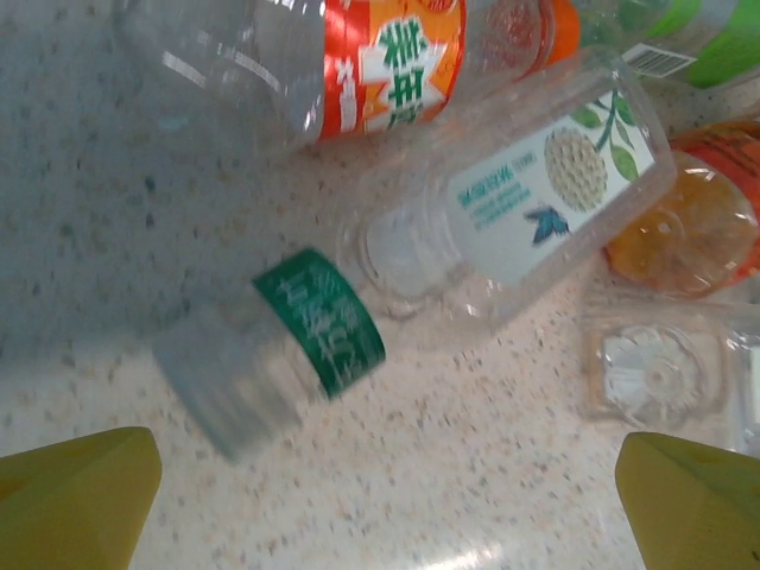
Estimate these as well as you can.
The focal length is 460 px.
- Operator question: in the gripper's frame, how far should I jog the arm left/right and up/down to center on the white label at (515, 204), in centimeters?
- The gripper should go 3.3 centimeters right and 3.7 centimeters up.
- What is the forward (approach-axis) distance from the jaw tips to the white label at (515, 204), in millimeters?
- Roughly 49 millimeters.
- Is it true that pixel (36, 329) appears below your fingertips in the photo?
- No.
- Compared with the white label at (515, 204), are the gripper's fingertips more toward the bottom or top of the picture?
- The gripper's fingertips are closer to the bottom edge than the white label at (515, 204).
